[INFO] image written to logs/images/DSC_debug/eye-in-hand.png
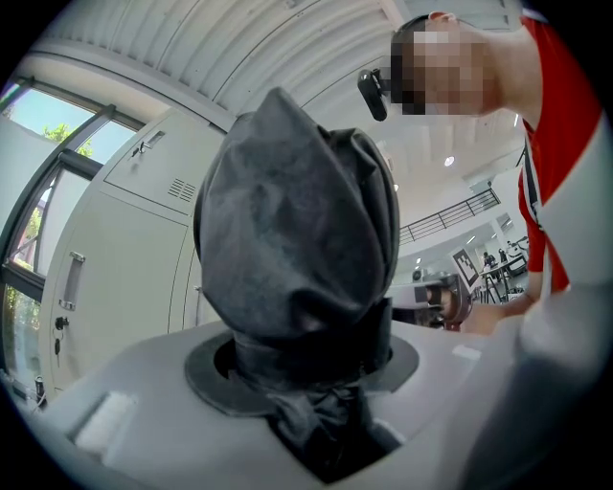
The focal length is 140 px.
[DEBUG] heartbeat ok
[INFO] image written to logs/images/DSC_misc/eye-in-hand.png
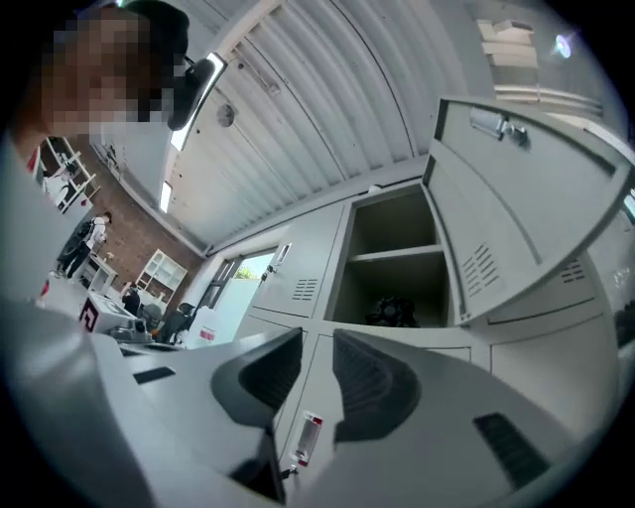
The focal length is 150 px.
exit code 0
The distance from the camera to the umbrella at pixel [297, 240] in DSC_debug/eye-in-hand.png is 6.2 cm.
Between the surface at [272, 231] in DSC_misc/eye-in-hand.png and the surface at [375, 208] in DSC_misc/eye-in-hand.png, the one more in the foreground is the surface at [375, 208] in DSC_misc/eye-in-hand.png.
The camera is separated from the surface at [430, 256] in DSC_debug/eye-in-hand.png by 478.2 cm.
